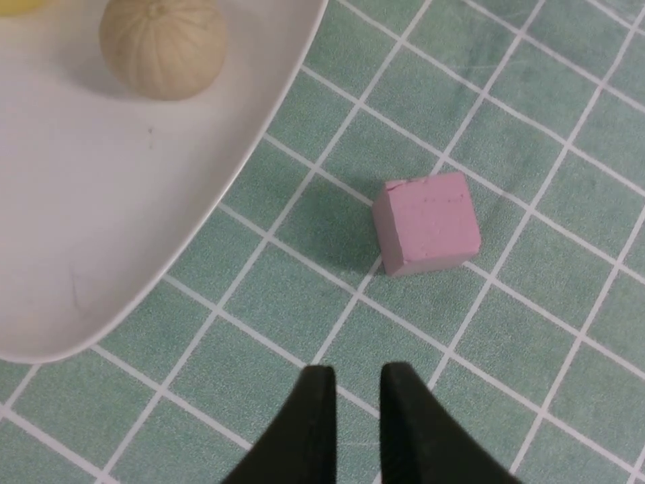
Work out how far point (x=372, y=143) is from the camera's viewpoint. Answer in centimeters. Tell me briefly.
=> Around 27.7cm.
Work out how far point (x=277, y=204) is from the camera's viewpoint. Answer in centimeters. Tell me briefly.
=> Around 26.7cm.
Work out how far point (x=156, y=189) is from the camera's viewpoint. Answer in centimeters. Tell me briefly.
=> Around 26.2cm.
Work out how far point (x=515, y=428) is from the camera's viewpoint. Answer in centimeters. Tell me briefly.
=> Around 25.8cm.
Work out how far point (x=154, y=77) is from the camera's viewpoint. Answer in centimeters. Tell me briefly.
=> Around 24.2cm.
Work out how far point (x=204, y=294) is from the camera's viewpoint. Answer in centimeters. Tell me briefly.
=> Around 25.7cm.
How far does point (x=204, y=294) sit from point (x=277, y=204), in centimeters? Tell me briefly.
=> It comes to 5.0cm.
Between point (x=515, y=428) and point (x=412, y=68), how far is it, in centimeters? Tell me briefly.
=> Roughly 16.7cm.
